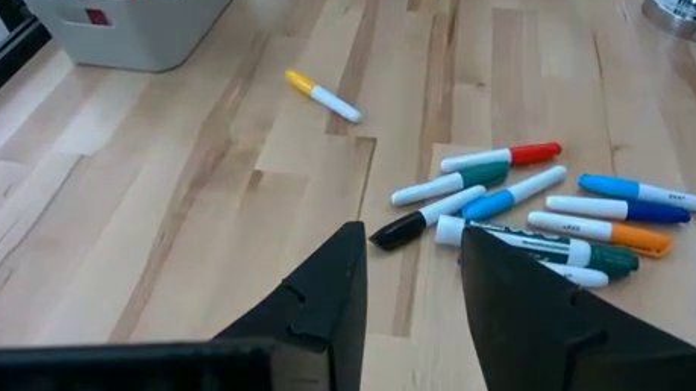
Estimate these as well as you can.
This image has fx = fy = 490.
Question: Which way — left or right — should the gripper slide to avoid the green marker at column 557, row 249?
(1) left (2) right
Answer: 1

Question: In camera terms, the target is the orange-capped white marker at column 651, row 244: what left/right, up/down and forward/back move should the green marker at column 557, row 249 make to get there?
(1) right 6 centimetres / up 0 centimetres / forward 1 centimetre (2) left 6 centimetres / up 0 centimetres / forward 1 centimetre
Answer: 1

